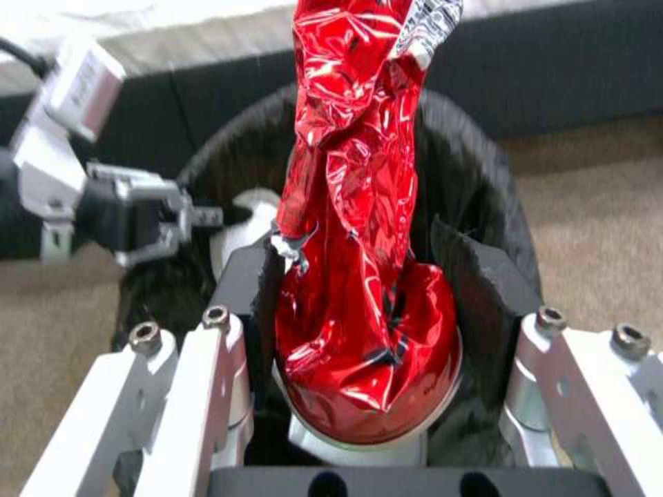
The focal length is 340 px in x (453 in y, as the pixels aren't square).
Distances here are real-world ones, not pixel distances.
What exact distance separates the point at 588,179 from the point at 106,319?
1067 mm

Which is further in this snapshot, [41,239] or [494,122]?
[494,122]

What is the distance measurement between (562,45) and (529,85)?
0.181 feet

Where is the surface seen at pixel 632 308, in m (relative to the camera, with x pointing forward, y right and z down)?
(0.568, 0.505, 0.076)

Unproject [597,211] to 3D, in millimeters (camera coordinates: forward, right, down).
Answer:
(694, 545, -57)

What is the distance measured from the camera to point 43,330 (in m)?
0.709

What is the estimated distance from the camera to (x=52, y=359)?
0.676 metres

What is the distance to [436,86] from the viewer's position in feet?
1.736

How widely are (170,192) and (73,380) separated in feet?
2.076

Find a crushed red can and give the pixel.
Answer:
(358, 172)

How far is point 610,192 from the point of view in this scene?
71.9 centimetres

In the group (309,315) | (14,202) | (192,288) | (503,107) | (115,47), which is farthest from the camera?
(503,107)

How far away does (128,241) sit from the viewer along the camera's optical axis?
0.672 ft

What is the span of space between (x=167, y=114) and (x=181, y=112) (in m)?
0.024

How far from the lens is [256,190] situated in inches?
11.66

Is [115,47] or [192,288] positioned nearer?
[192,288]

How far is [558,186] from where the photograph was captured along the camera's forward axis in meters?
0.747

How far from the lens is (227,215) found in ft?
0.944
